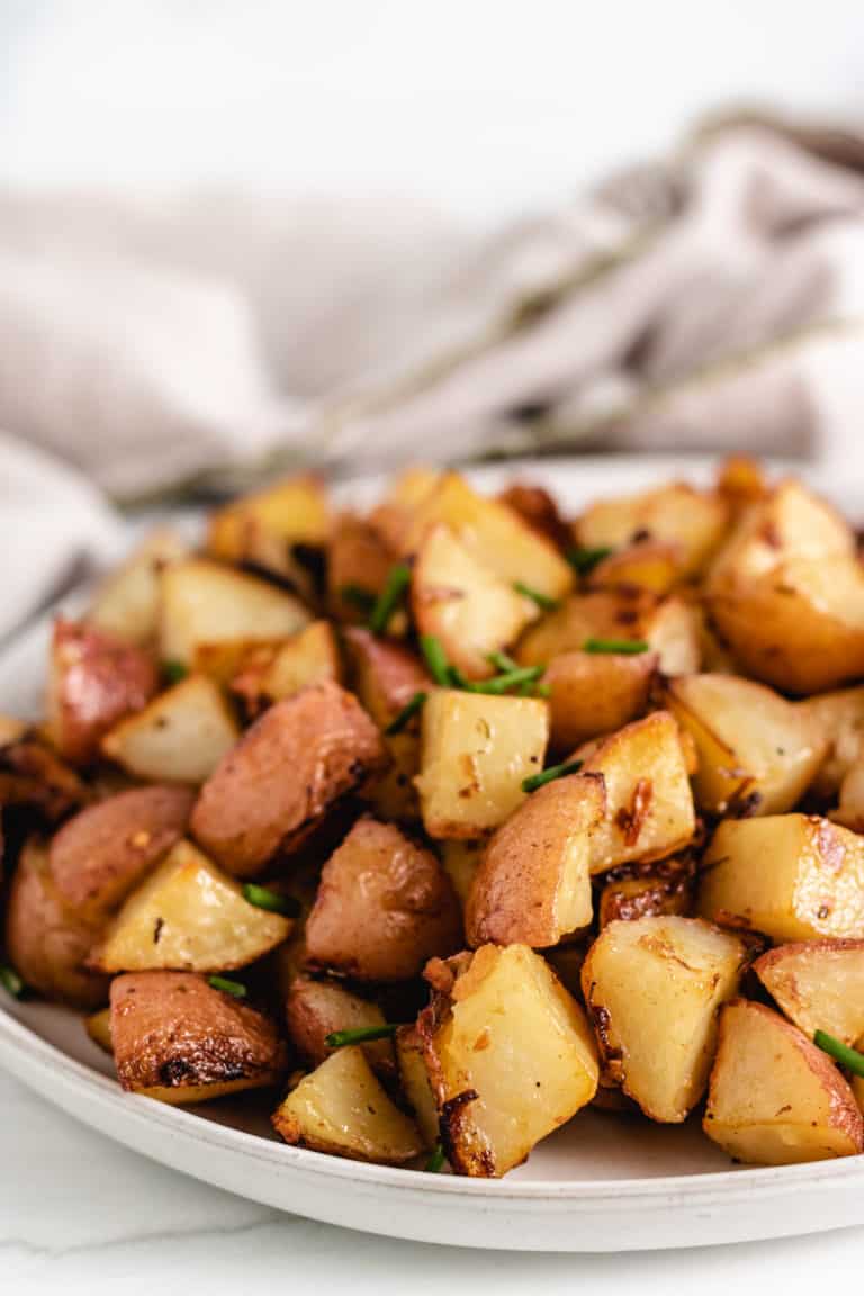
Query: What is the Euclidean distance between the potato with red skin at (285, 776) and the diced potato piece at (505, 1059)? Measure in inches.
Result: 2.8
Query: I'm curious how long the potato with red skin at (285, 776) is. Measure in inches.
Result: 1.4
Query: 1.7 in: is the diced potato piece at (505, 1059) wider than that?
Result: No
